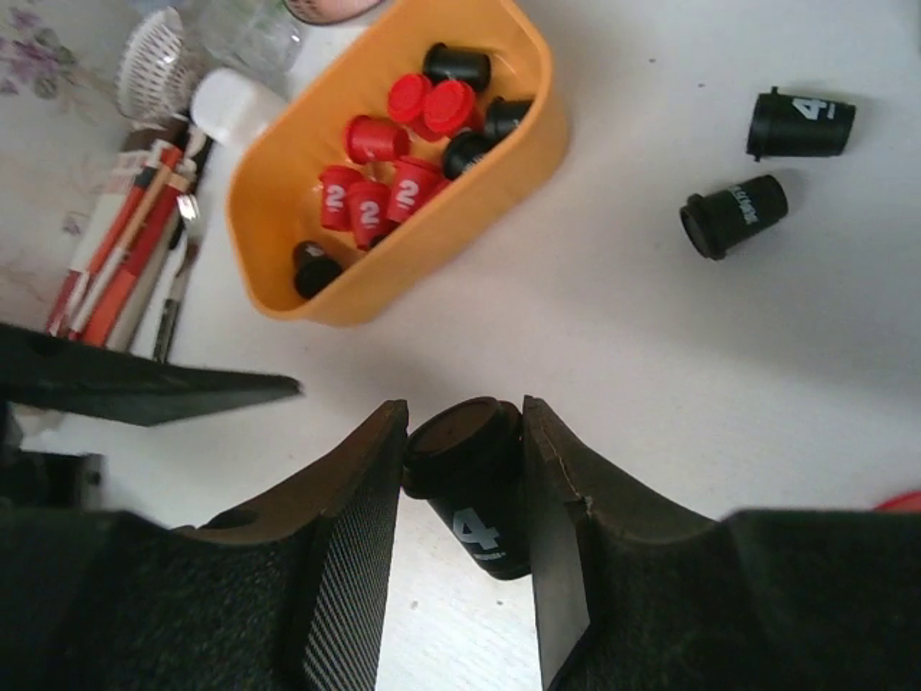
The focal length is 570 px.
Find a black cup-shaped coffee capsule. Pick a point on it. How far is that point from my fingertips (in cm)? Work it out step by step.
Where the fingertips would meet: pixel (443, 417), depth ≈ 14.9 cm
Black cup-shaped coffee capsule: pixel (792, 125), depth ≈ 27.0 cm
Forward = object depth − fingertip depth = 27.0 − 14.9 = 12.1 cm
Right of the fingertips ≈ 16.4 cm
Down from the fingertips ≈ -12.6 cm
Distance = √(forward² + right² + down²) = √(12.1² + 16.4² + (-12.6)²) = 24.0 cm
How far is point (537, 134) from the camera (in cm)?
31.1
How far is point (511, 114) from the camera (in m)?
0.350
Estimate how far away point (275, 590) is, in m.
0.054
